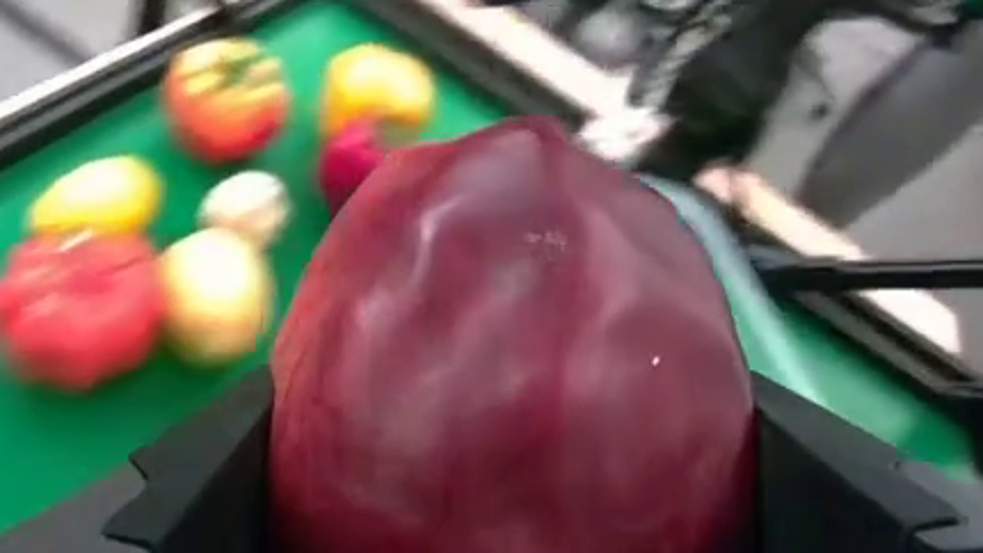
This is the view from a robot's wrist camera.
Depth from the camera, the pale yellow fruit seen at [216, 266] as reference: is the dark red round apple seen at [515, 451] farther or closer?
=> Closer.
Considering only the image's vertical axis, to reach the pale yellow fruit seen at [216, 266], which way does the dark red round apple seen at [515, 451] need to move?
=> Up.
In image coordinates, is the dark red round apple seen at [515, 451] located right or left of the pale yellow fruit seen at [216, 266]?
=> Right.
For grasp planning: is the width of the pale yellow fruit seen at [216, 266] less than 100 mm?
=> Yes.
